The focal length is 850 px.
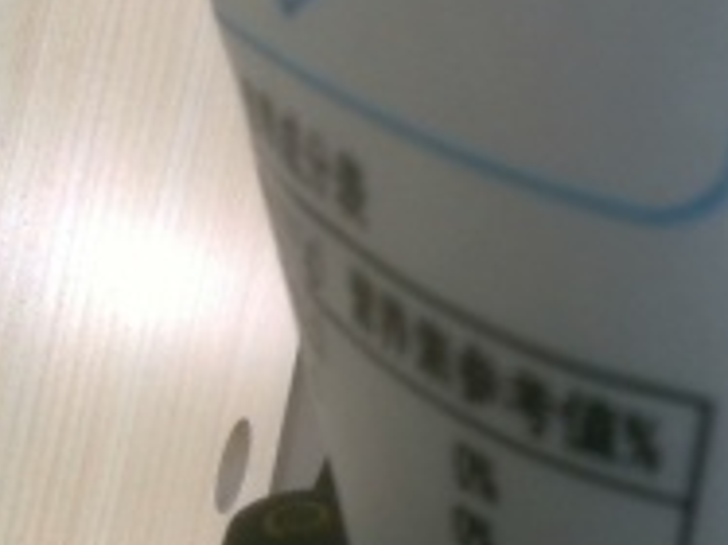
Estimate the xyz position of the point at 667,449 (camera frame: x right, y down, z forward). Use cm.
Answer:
(1.6, 1.0, 4.4)

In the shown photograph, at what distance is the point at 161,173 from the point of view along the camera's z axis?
1.016ft

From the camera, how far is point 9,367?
9.45 inches

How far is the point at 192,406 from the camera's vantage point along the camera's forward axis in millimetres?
383

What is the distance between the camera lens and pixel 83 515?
29.7cm

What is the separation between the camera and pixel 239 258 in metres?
0.41

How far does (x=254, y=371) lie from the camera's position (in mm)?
465

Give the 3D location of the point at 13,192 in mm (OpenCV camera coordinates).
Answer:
(-84, -19, 228)

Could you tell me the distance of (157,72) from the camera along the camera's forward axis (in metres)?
0.29

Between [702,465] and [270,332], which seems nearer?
[702,465]

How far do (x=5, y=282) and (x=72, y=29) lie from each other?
6.8 cm

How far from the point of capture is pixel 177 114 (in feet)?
1.03

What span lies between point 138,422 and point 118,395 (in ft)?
0.07

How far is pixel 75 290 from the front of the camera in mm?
267

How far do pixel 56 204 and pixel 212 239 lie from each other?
4.75 inches

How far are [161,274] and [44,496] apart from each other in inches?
3.49

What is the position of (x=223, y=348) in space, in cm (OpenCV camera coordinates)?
(-6.2, 3.5, 40.6)

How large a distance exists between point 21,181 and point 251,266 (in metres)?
0.20

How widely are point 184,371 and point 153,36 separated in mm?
139
